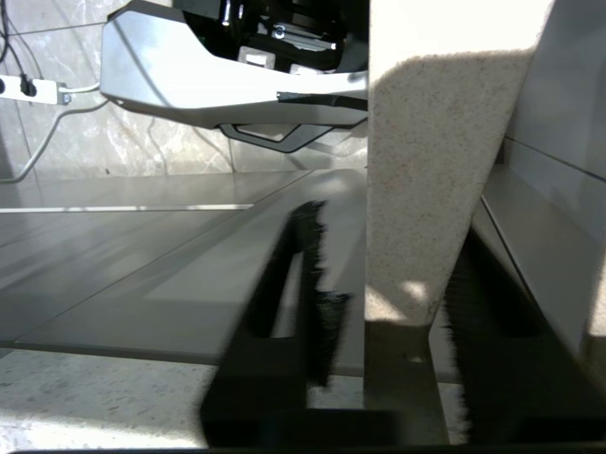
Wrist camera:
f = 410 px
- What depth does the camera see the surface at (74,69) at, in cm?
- 109.3 centimetres
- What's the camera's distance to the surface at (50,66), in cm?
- 110.7 centimetres
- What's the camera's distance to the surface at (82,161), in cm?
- 114.7 centimetres
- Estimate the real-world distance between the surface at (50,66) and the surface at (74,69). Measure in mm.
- 69 millimetres
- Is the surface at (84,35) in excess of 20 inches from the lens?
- yep
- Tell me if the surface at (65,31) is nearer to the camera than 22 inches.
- nope
